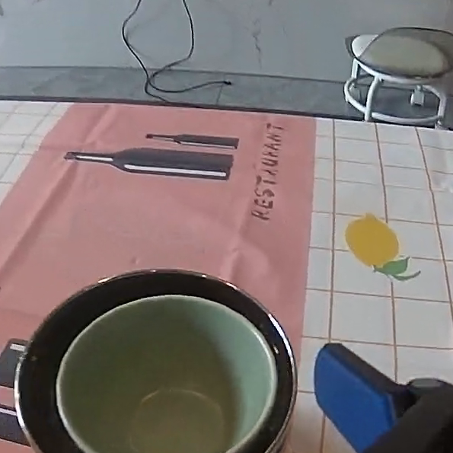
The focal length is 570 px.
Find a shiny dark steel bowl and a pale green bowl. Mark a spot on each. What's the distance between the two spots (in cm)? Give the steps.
Shiny dark steel bowl: at (44, 363), depth ≈ 25.8 cm
Pale green bowl: at (166, 390), depth ≈ 27.8 cm
Difference in the image plane ≈ 6.0 cm
Depth difference = 27.8 - 25.8 = 2.0 cm
Distance = √(difference in the image plane² + depth difference²) = √(6.0² + 2.0²) = 6.3 cm
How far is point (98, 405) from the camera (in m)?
0.26
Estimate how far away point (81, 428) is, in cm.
24.0
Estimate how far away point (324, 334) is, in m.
0.39
